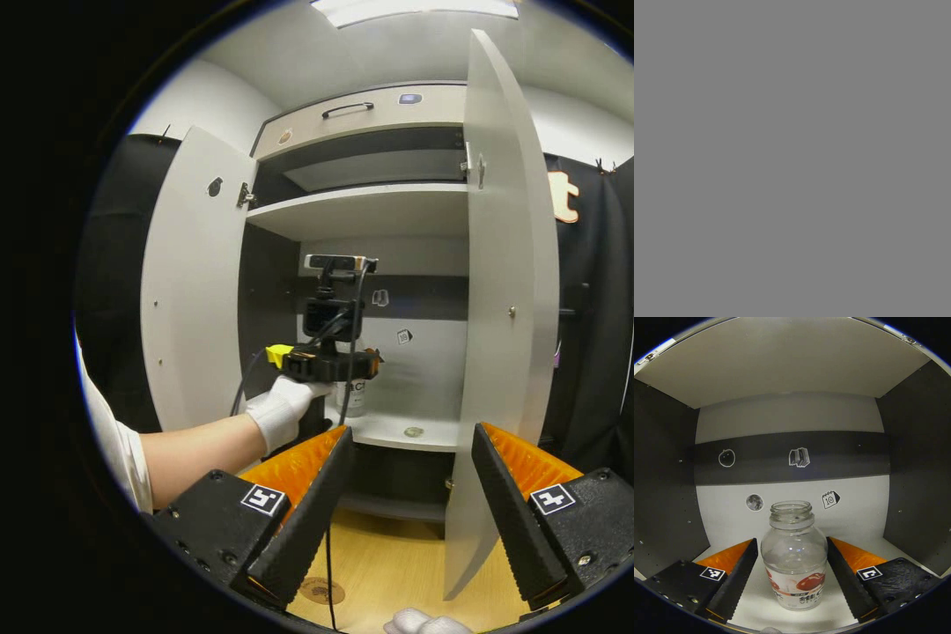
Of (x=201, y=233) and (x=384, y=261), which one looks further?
(x=384, y=261)

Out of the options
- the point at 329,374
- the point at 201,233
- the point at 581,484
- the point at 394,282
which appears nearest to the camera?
the point at 581,484

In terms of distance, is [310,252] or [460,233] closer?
[460,233]

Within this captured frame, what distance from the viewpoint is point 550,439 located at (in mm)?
625

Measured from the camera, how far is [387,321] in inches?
27.48

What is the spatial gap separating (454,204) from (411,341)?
423 millimetres

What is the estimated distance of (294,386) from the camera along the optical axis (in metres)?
0.34

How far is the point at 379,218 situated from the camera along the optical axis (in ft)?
1.72

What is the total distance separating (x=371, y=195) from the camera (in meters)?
0.41

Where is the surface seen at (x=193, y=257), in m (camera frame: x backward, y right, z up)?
(-0.475, -0.265, 0.136)

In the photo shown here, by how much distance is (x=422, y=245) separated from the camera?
633mm

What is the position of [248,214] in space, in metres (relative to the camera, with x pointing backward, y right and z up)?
(-0.585, -0.193, 0.279)

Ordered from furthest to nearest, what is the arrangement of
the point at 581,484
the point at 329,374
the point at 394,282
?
the point at 394,282 → the point at 329,374 → the point at 581,484

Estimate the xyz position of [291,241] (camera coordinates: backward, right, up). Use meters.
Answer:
(-0.763, -0.092, 0.250)

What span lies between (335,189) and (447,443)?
2.679 feet

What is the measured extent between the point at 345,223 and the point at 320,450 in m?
0.56

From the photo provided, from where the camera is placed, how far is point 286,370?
35.0 cm

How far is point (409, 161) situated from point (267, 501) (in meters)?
0.69

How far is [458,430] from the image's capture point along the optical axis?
1.421 feet

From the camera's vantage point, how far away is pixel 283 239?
73.5cm

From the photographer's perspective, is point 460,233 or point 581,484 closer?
point 581,484

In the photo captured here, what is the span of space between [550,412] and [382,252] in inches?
35.83

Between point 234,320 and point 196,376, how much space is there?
17.2 centimetres
